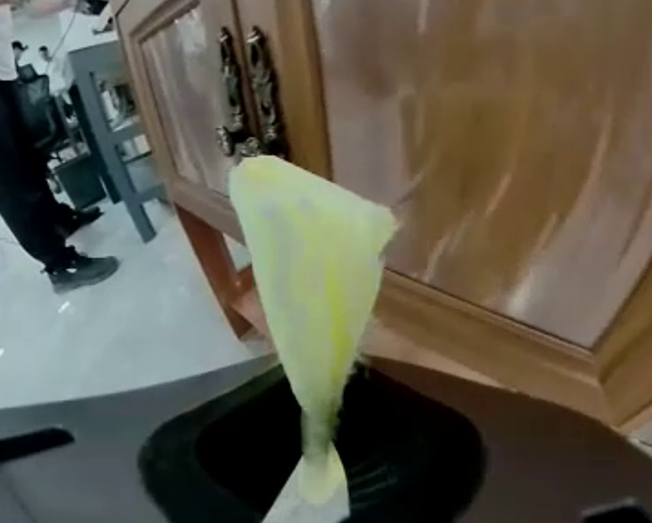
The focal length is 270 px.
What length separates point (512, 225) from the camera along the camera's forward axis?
108mm

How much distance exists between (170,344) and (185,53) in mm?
684

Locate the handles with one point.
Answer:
(232,85)

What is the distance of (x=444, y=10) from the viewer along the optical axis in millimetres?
71

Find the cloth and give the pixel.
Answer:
[309,273]

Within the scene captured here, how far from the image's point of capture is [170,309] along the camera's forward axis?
0.74 meters

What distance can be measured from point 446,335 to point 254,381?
0.420ft

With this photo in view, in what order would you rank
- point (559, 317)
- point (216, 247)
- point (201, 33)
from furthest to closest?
point (216, 247)
point (201, 33)
point (559, 317)

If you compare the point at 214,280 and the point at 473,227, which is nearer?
the point at 473,227

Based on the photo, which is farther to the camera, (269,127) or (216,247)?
(216,247)

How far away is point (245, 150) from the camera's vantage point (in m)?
0.17

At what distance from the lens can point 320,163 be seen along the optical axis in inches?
6.13

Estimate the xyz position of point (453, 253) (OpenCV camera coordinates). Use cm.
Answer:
(6.7, -0.3, 13.7)

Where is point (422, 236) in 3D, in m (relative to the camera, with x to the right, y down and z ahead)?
(0.052, -0.012, 0.144)

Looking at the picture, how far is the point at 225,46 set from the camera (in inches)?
5.31

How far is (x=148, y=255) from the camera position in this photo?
0.94m

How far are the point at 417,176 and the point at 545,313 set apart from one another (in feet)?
0.31

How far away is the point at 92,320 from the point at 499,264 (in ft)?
3.39

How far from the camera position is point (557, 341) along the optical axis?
121mm
